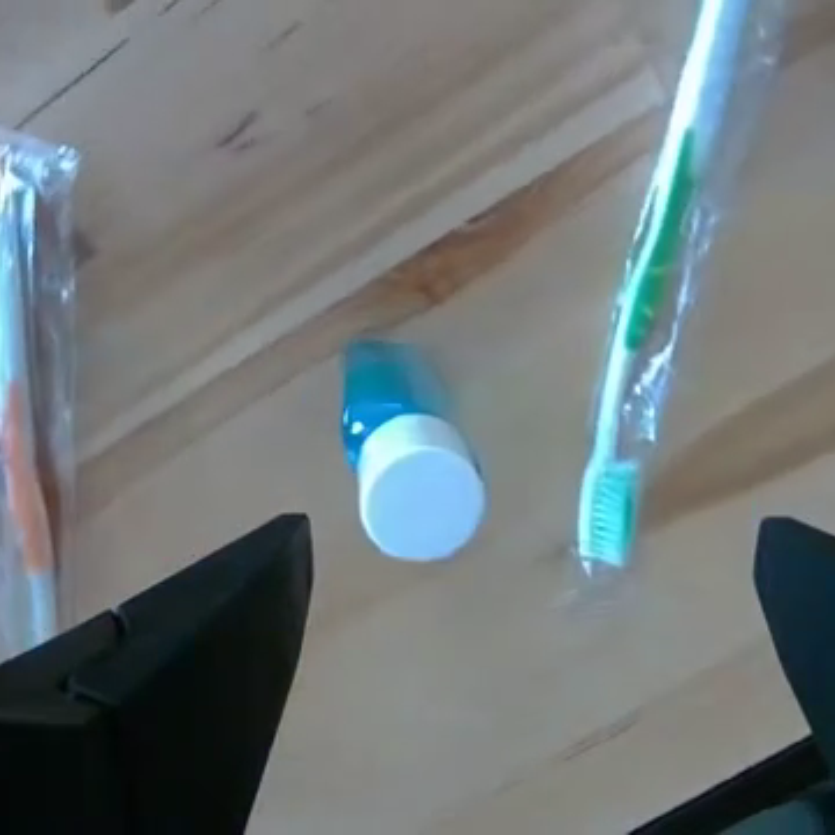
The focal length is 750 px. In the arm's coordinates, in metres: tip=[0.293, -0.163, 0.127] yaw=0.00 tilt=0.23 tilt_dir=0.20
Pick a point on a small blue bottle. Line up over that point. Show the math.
Small blue bottle: pixel (407, 472)
Spot straight below the gripper: (483, 487)
Error right in the image ≈ -0.013 m
Error up in the image ≈ 0.004 m
Image right, in the arm's axes = (cos(yaw), sin(yaw)) = (cos(0.00), sin(0.00)) = (1.000, 0.000)
Image up, in the arm's axes = (-sin(yaw), cos(yaw)) = (0.000, 1.000)
Move = error right × image right + error up × image up = -0.013 × (1.000, 0.000) + 0.004 × (0.000, 1.000) = (-0.013, 0.004) m
New position = tip + move = (0.293, -0.163) + (-0.013, 0.004) = (0.280, -0.159) m
Length of the move = √((-0.013)² + 0.004²) = 0.014 m
Lined up before the move (within 0.02 m)? 0.014 < 0.02, so yes
